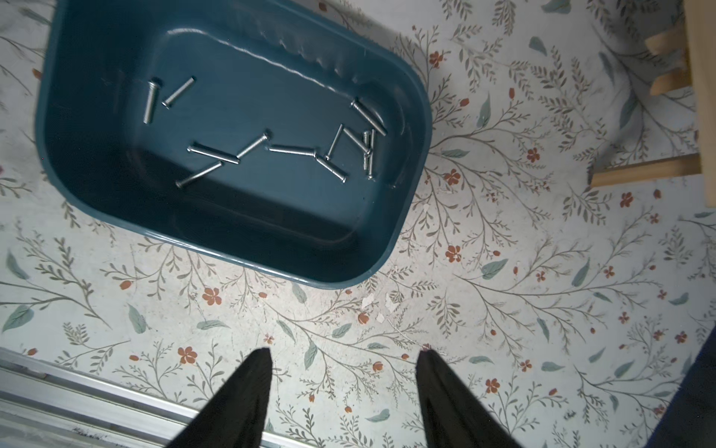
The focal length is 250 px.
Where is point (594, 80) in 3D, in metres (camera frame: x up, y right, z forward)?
(0.137, 0.262, 0.265)

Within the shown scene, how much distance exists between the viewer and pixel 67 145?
172 mm

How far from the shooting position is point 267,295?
256 mm

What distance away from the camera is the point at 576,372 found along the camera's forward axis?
1.028 ft

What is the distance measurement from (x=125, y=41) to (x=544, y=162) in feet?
1.306

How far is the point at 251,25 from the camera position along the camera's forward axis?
20.3 cm

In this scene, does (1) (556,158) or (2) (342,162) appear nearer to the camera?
(2) (342,162)

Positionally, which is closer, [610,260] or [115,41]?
[115,41]

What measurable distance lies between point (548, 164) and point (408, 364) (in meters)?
0.257

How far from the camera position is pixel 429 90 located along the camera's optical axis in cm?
24.7

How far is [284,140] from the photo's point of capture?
23.4 centimetres

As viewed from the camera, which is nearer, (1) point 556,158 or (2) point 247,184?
(2) point 247,184

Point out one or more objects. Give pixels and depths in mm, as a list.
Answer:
- glossy teal storage box [96,39]: 170 mm

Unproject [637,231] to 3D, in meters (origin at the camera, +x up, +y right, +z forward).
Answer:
(-0.013, 0.342, 0.295)

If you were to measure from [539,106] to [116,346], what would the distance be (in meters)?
0.484

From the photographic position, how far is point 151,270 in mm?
240

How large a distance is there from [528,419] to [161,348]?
1.424ft

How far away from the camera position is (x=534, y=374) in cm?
30.6
